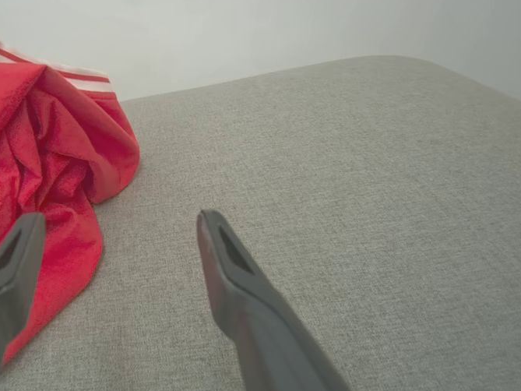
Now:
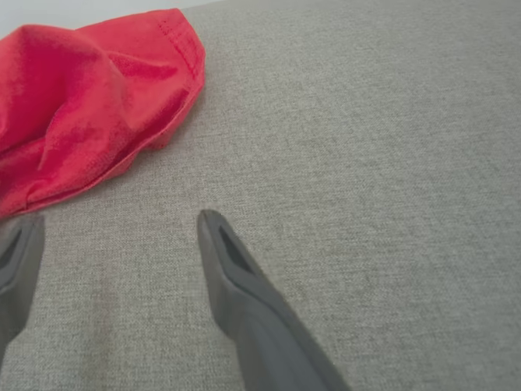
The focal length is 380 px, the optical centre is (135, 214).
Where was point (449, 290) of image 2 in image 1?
[304, 314]
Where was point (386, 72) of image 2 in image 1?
[279, 154]
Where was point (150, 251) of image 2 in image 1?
[94, 295]
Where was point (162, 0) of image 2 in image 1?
[123, 88]
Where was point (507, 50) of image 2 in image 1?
[369, 135]
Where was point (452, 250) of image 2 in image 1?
[308, 285]
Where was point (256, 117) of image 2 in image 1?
[181, 191]
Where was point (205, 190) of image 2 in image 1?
[139, 247]
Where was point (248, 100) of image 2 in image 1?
[176, 178]
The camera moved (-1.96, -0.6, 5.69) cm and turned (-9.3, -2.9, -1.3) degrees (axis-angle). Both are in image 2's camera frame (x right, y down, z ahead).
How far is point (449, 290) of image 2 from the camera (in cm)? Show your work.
In image 1: (304, 314)
Lens distortion: too large to triangulate
Depth by eye ≈ 13.4 cm
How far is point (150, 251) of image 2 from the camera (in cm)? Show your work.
In image 1: (94, 295)
Lens distortion: small
Corrected for the turn = (94, 295) rotated by (9.3, 2.9, 1.3) degrees = (113, 231)
Parallax in x = 113 - 150 = -37 px
Pixels from centre = 113 - 135 = -22 px
Depth = (focal length * move right - pixels from centre * move ahead) / parallax = (380 * (-1.96) - (-22) * 5.69) / (-37) = (-744.8 - (-125.18)) / (-37) = -619.62 / (-37) = 16.7 cm
